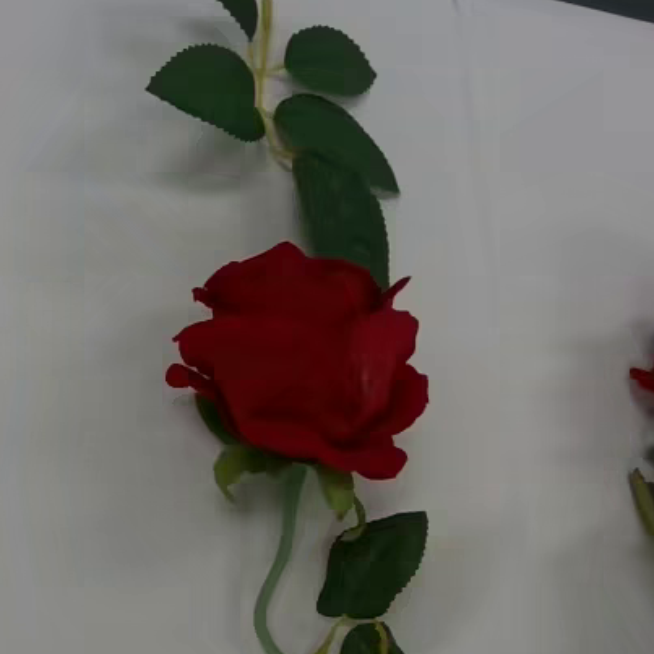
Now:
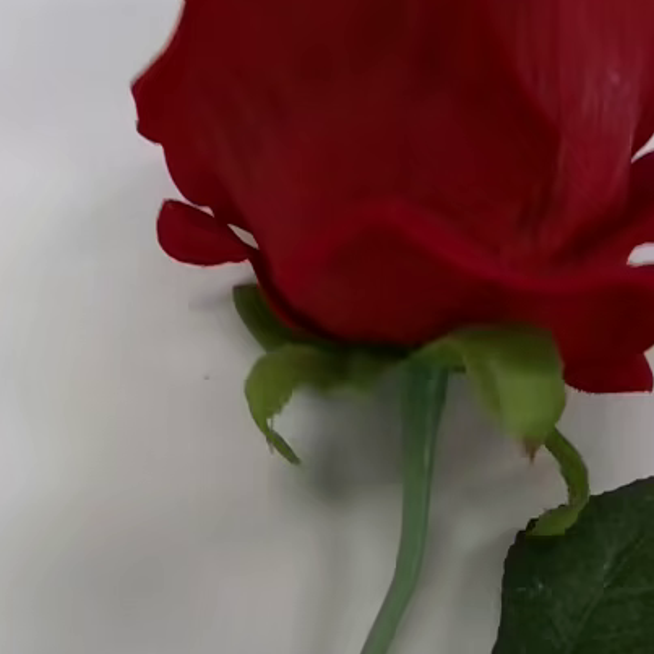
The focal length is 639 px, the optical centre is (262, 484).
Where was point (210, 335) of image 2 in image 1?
[186, 423]
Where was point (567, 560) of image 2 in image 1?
[356, 553]
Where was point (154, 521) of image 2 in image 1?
[155, 525]
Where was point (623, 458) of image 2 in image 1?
[388, 500]
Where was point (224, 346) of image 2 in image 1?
[194, 430]
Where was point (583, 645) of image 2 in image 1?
[360, 591]
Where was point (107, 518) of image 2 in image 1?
[130, 522]
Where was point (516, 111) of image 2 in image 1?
[349, 388]
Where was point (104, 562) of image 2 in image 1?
[128, 546]
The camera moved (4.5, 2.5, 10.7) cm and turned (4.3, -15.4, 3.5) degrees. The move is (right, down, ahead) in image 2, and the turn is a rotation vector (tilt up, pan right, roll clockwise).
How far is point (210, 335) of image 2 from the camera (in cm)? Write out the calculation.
In image 1: (186, 423)
Lens distortion: small
Corrected for the turn = (186, 423) rotated by (-4.3, 15.4, -3.5) degrees = (357, 471)
Shift in x = 357 - 210 = 147 px
Pixels from centre = 357 - 262 = 95 px
Depth = (focal length * move right - pixels from centre * move ahead) / shift = (639 * 4.5 - 95 * 10.7) / 147 = (2875.5 - 1016.5) / 147 = 1859 / 147 = 12.6 cm
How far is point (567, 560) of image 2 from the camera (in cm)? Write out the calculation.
In image 1: (356, 553)
Lens distortion: small
Corrected for the turn = (356, 553) rotated by (-4.3, 15.4, -3.5) degrees = (552, 598)
Shift in y = 598 - 560 = 38 px
Pixels from centre = 598 - 484 = 114 px
Depth = (focal length * move down - pixels from centre * move ahead) / shift = (639 * 2.5 - 114 * 10.7) / 38 = (1597.5 - 1219.8) / 38 = 377.7 / 38 = 9.9 cm
